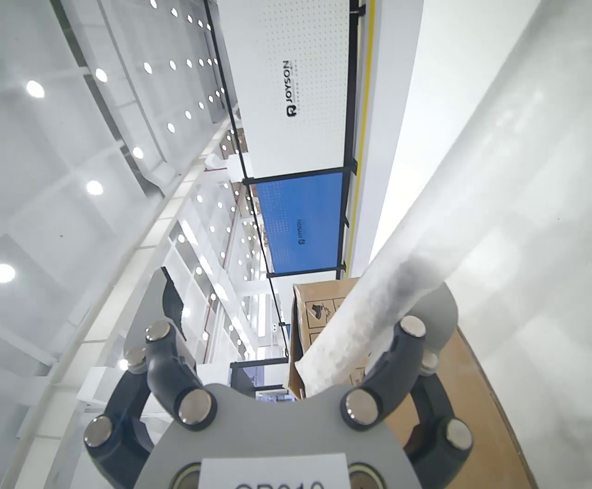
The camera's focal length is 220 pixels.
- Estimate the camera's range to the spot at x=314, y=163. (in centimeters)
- 195.0 centimeters
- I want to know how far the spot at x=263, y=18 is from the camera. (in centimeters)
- 139.2 centimeters
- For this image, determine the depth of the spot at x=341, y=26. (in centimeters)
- 141.8 centimeters
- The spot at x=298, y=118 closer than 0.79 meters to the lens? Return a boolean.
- false
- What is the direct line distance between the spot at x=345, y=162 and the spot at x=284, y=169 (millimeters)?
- 538 millimeters
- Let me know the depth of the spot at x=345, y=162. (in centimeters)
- 194.8 centimeters
